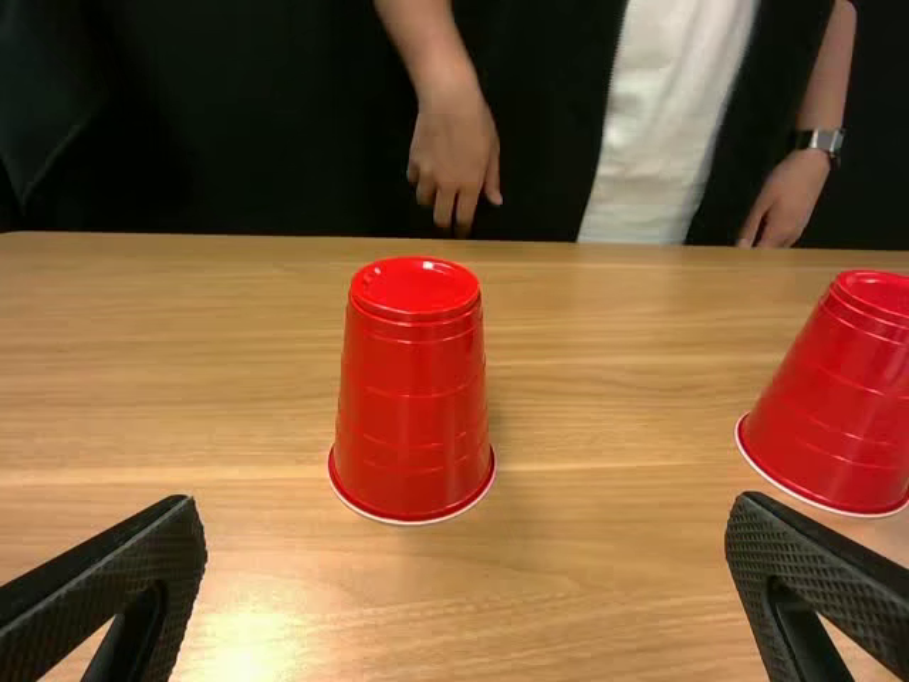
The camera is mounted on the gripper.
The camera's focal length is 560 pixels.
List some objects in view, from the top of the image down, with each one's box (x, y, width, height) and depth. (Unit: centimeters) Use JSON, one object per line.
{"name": "silver wristwatch", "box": [794, 128, 51, 38], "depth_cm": 62.6}
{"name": "red plastic cup", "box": [328, 257, 166, 267], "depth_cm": 26.1}
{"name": "red plastic cup", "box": [736, 271, 173, 246], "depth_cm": 28.9}

